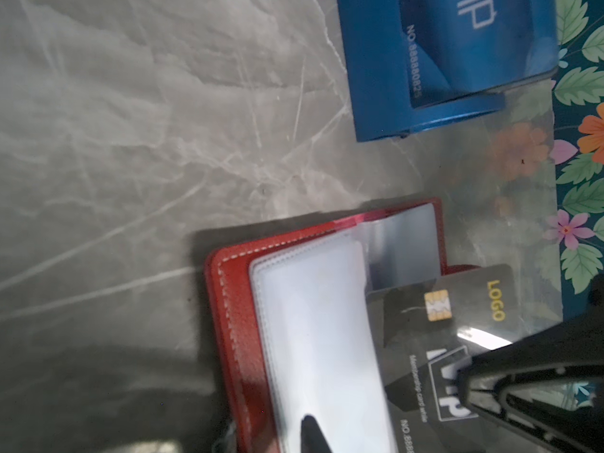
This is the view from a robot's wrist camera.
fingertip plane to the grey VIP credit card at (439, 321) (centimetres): 4.1
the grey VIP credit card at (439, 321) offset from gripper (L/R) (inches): right by 2.6
